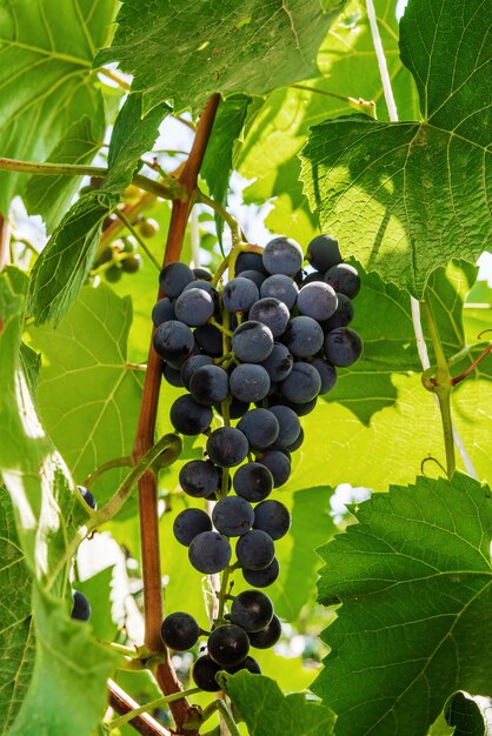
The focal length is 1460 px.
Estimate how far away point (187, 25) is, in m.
0.55
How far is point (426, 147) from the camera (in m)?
0.60
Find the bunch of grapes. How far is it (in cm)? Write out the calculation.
Pixel: (258, 412)
Edges: (212, 690), (276, 239)
Apparent span = sqrt((276 - 212)^2 + (690 - 239)^2) = 456 px
True span: about 17.4 cm
Depth = focal length * true span / apparent span = 1460 * 17.4 / 456 = 55.7 cm
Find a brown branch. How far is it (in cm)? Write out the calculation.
Pixel: (147, 437)
Edges: (175, 720), (213, 99)
Apparent span = sqrt((213 - 175)^2 + (720 - 99)^2) = 622 px
True span: about 25.1 cm
Depth = focal length * true span / apparent span = 1460 * 25.1 / 622 = 58.9 cm
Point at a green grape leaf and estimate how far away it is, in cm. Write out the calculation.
Pixel: (91, 386)
Edges: (88, 287), (100, 503)
Apparent span = sqrt((100 - 88)^2 + (503 - 287)^2) = 216 px
True span: about 11.0 cm
Depth = focal length * true span / apparent span = 1460 * 11.0 / 216 = 74.4 cm
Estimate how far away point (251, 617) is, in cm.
53.5
